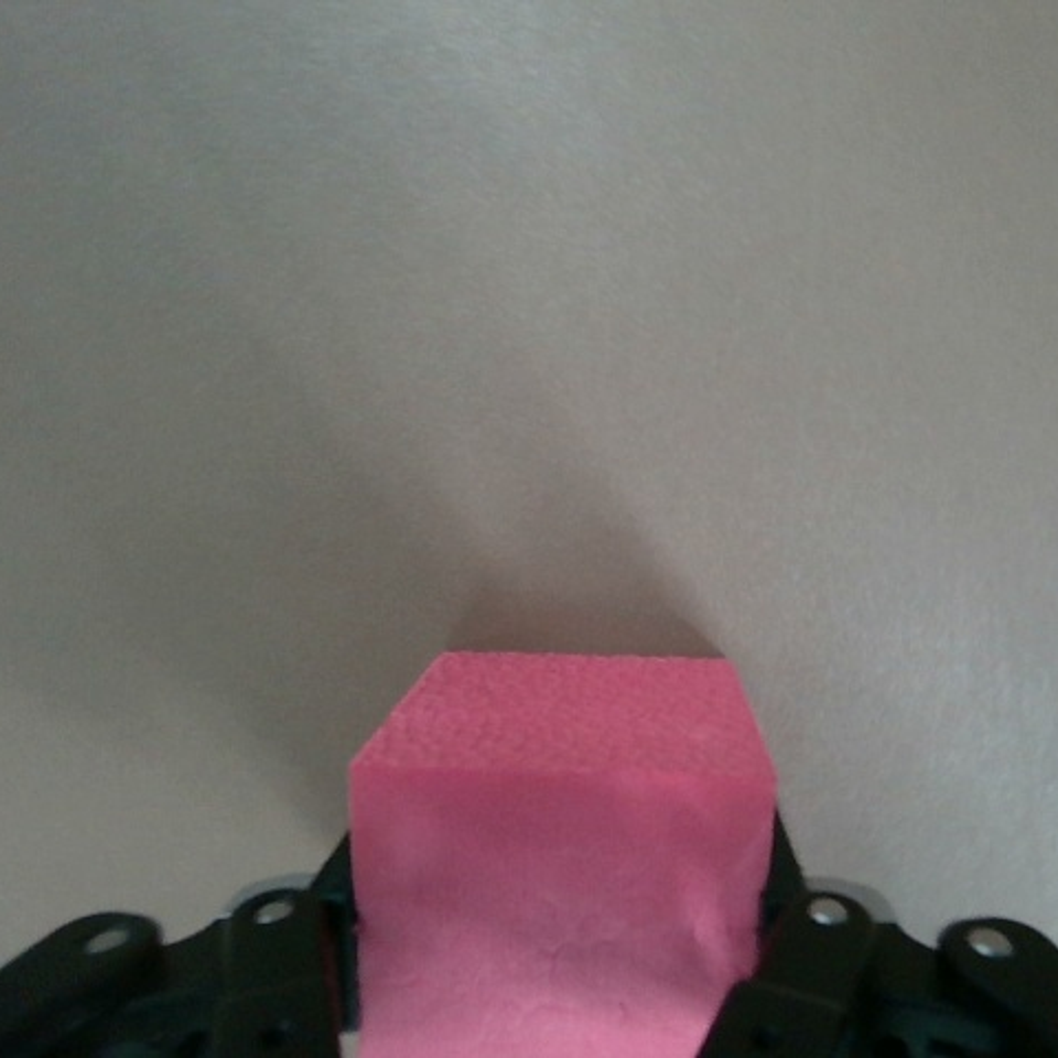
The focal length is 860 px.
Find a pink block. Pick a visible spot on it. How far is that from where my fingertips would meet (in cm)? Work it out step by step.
Where the fingertips would meet: at (572, 861), depth ≈ 16.4 cm
Pink block: at (563, 814), depth ≈ 11.8 cm
Ahead = object depth - fingertip depth = 11.8 - 16.4 = -4.6 cm
Right of the fingertips ≈ 0.2 cm
Down from the fingertips ≈ -2.4 cm
Distance = √(ahead² + right² + down²) = √((-4.6)² + 0.2² + (-2.4)²) = 5.2 cm
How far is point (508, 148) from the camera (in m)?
0.16
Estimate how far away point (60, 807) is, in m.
0.18
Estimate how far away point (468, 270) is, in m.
0.16
